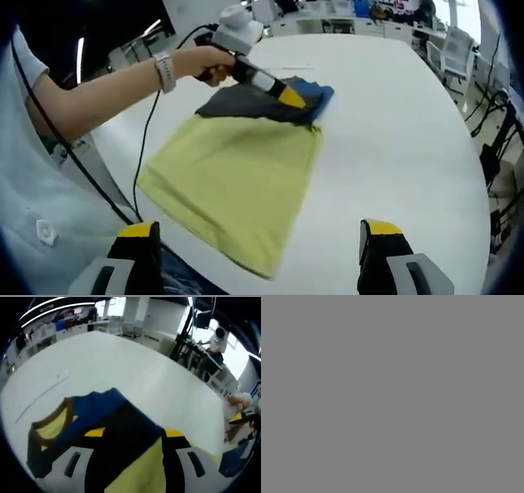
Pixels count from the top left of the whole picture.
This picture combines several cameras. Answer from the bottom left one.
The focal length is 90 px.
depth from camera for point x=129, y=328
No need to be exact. 2.54 m
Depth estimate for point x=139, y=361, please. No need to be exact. 0.33 m
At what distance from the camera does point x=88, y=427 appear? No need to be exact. 0.13 m
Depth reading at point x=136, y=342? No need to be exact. 2.90 m
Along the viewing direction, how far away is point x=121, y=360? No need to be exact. 0.31 m
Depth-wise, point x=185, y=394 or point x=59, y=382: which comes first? Point x=59, y=382
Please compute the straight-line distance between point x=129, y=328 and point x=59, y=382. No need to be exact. 3.29 m
